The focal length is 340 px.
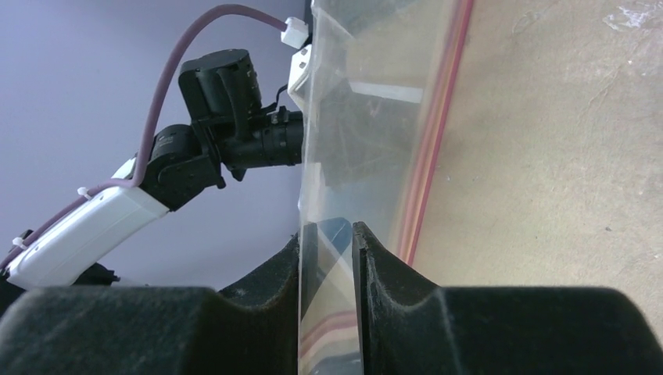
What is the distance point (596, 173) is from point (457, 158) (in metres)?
0.13

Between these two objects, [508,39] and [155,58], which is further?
[155,58]

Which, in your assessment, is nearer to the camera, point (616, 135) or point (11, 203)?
point (616, 135)

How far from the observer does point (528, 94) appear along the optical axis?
0.874 ft

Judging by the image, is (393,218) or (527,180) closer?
(527,180)

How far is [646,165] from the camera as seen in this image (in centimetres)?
19.4

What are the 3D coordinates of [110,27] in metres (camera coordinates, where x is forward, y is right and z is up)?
(0.644, -0.437, 0.318)

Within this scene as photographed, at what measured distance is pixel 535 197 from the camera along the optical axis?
0.843ft

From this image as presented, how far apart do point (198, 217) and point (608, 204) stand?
29.33 inches

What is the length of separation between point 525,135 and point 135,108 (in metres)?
0.71

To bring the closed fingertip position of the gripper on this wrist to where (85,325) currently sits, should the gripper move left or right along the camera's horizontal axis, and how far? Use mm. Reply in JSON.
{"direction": "left", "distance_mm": 22}

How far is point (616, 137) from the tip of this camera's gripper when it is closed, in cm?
19.1

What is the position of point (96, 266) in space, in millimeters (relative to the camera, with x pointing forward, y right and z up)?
(445, -320, -96)

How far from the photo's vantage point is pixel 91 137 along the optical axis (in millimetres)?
665

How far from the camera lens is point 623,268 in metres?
0.20

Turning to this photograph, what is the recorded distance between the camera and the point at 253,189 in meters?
0.80

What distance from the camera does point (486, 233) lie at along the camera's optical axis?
0.980ft

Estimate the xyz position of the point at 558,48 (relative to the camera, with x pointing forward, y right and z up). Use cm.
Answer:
(24.6, 16.2, 10.6)

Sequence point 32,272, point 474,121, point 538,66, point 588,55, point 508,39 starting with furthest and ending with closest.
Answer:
point 32,272, point 474,121, point 508,39, point 538,66, point 588,55

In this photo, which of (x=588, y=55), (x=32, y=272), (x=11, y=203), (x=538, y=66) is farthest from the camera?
(x=11, y=203)

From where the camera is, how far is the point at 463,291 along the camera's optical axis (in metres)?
0.03

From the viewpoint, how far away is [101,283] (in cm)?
44.4

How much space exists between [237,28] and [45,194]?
508mm

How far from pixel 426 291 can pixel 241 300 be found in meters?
0.04

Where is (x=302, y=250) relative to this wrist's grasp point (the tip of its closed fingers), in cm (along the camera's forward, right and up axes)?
(-4.1, -1.0, -0.3)

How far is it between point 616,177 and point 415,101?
0.634 ft

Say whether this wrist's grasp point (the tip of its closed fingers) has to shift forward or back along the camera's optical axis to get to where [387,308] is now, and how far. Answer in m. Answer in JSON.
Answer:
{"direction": "back", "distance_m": 0.087}
